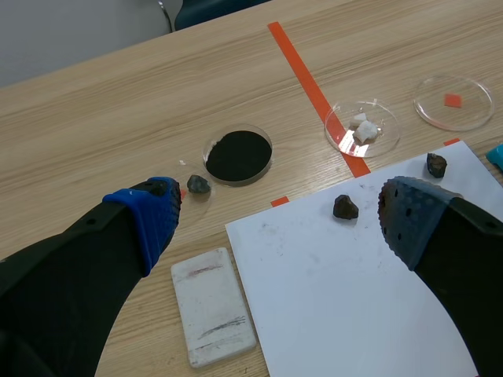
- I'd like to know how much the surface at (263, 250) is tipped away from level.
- ~1 degree
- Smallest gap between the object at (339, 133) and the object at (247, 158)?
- ~7 centimetres
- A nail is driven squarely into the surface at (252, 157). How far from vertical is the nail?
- ~2 degrees
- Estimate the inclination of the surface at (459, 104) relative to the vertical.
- ~90 degrees
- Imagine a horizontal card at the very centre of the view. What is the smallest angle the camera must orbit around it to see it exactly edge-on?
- ~59 degrees
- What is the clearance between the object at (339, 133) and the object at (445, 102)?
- ~3 centimetres
